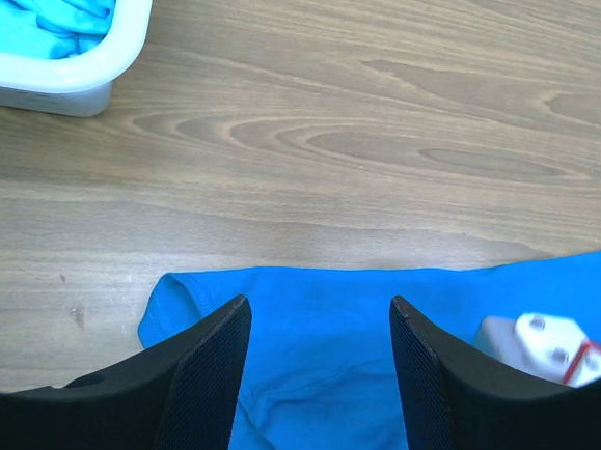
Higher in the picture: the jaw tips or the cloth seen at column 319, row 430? The jaw tips
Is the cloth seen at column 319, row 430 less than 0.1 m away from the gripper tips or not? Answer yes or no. No
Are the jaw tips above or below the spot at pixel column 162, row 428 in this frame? Above
